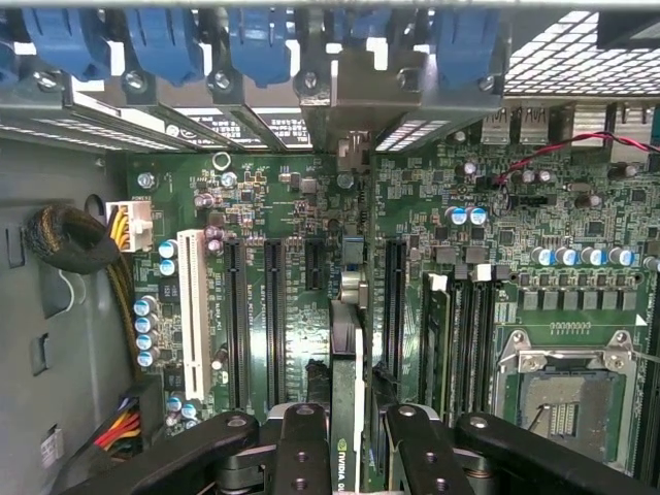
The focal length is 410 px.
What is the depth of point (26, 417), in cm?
14.8
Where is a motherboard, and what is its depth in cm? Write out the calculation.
Pixel: (500, 296)
Endpoints: (136, 291), (652, 311)
Size in the image = sqrt((652 - 136)^2 + (311 - 291)^2) = 516 px
Actual size: about 27.4 cm
Distance = focal length * actual size / size in the image = 410 * 27.4 / 516 = 21.8 cm
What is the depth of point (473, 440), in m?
0.095
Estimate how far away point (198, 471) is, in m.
0.087
